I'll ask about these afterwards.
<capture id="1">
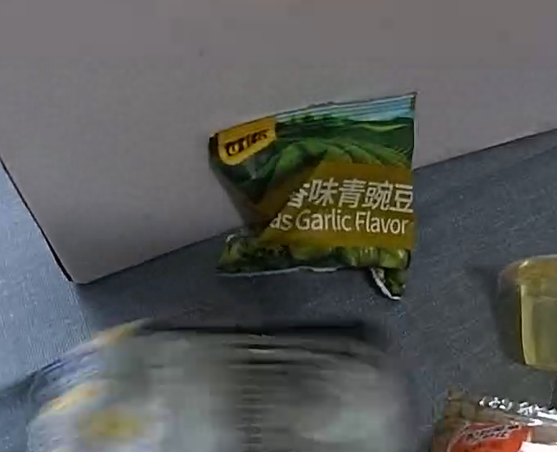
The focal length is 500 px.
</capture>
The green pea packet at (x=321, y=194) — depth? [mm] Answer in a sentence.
The range from the camera to the green pea packet at (x=321, y=194) is 140 mm.
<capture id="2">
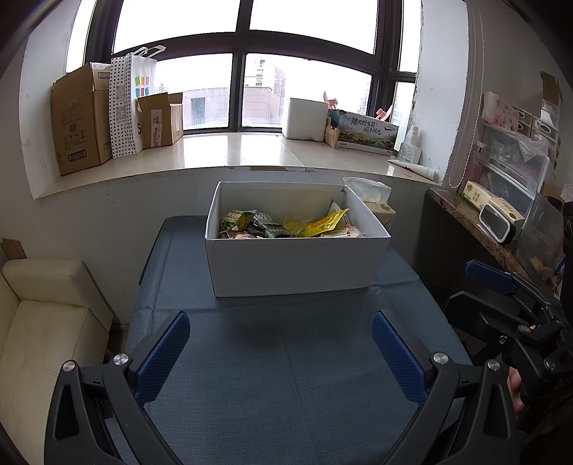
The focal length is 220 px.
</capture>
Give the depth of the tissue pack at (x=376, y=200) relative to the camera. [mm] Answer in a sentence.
The estimated depth of the tissue pack at (x=376, y=200) from the camera is 516 mm.
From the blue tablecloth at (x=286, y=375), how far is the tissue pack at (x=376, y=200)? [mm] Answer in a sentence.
The straight-line distance between the blue tablecloth at (x=286, y=375) and the tissue pack at (x=376, y=200) is 453 mm.
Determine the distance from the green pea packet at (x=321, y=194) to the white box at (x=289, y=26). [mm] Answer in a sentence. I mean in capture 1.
The white box at (x=289, y=26) lies at a distance from the green pea packet at (x=321, y=194) of about 47 mm.
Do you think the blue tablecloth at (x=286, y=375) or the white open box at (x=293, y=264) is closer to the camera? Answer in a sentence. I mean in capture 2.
Between the blue tablecloth at (x=286, y=375) and the white open box at (x=293, y=264), the one that comes first in depth is the blue tablecloth.
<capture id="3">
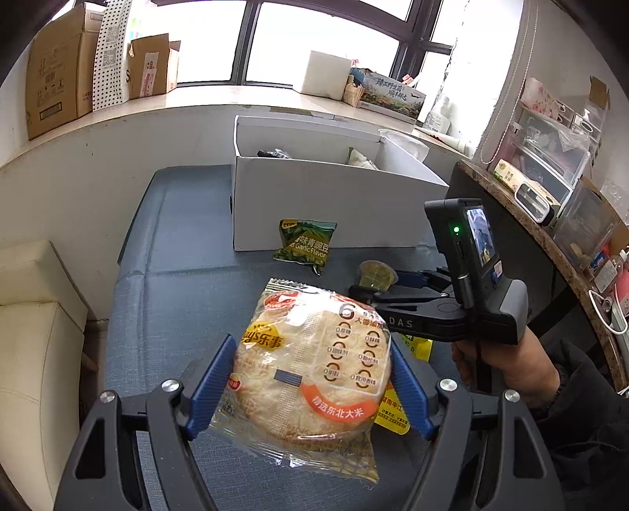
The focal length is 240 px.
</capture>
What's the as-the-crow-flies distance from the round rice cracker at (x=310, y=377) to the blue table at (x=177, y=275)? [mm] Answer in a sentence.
A straight line from the round rice cracker at (x=310, y=377) to the blue table at (x=177, y=275) would be 208 mm long.
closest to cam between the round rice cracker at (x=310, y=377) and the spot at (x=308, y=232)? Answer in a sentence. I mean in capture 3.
The round rice cracker at (x=310, y=377) and the spot at (x=308, y=232) differ in depth, and the closer of them is the round rice cracker at (x=310, y=377).
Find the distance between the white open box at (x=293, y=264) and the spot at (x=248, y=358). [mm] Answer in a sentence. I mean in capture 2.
The white open box at (x=293, y=264) and the spot at (x=248, y=358) sit about 153 mm from each other.
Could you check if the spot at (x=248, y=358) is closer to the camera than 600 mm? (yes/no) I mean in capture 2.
Yes.
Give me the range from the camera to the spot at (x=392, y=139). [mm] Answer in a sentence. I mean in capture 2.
In camera coordinates, the spot at (x=392, y=139) has a depth of 815 mm.
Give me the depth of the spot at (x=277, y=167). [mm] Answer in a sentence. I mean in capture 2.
The distance between the lens and the spot at (x=277, y=167) is 521 mm.
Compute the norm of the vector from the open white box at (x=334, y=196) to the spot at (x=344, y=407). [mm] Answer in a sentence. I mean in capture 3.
The distance separating the open white box at (x=334, y=196) and the spot at (x=344, y=407) is roughly 223 mm.
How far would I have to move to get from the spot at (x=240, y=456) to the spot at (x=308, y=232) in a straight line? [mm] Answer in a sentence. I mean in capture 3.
The distance of the spot at (x=240, y=456) from the spot at (x=308, y=232) is about 231 mm.
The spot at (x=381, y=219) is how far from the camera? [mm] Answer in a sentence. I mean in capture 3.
The range from the camera to the spot at (x=381, y=219) is 306 mm.
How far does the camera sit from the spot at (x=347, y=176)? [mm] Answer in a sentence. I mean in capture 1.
The estimated depth of the spot at (x=347, y=176) from the camera is 141 mm.
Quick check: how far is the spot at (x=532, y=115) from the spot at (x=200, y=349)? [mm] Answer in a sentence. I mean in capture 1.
The 3D distance between the spot at (x=532, y=115) and the spot at (x=200, y=349) comes to 178 mm.
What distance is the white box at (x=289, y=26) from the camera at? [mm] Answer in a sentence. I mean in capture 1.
The camera sees the white box at (x=289, y=26) at a depth of 117 mm.
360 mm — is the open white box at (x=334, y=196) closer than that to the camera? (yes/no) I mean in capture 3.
Yes.
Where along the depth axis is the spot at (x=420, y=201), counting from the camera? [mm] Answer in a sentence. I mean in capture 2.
The distance between the camera and the spot at (x=420, y=201) comes out to 673 mm.
